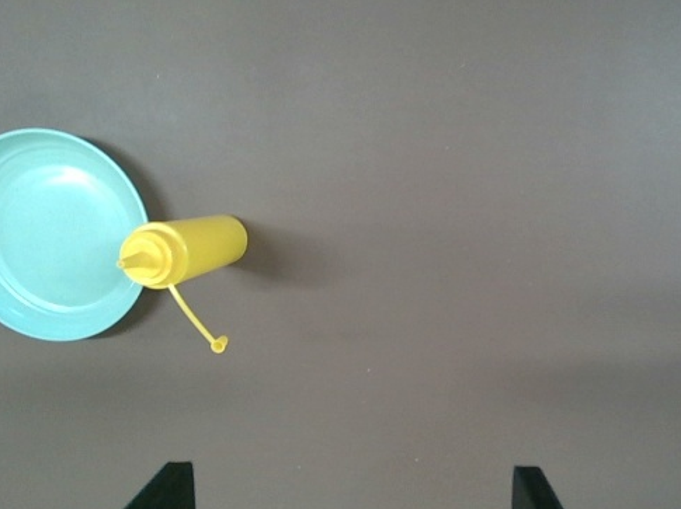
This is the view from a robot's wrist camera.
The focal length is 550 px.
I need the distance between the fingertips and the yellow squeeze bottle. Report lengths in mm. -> 268 mm
